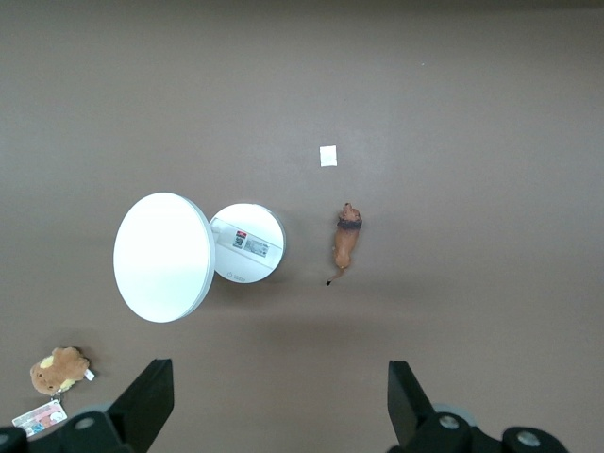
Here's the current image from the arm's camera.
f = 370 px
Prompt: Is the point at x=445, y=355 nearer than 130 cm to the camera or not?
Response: yes

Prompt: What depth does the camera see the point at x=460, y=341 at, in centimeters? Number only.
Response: 56.2

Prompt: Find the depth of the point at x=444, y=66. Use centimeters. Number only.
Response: 53.4

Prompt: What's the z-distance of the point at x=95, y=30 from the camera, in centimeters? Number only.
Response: 54.9

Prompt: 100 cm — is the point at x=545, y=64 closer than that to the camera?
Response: yes

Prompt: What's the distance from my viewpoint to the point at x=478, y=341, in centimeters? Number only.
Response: 56.1

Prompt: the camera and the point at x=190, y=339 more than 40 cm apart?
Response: yes

